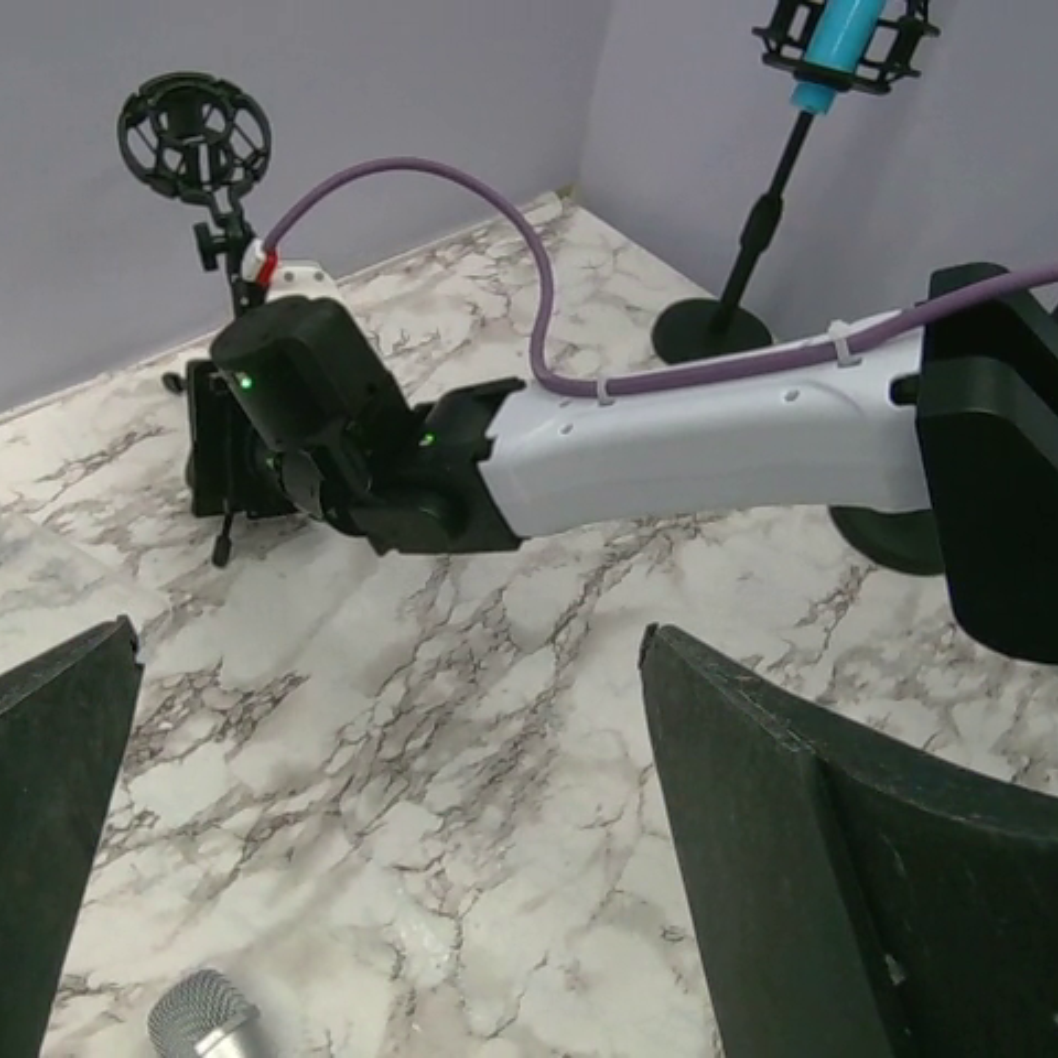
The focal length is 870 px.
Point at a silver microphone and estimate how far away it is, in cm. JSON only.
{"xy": [206, 1019], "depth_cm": 39.4}
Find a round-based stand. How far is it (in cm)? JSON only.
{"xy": [686, 336], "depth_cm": 78.1}
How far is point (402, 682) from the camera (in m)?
0.560
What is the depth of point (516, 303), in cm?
81.7
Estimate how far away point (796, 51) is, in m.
0.540
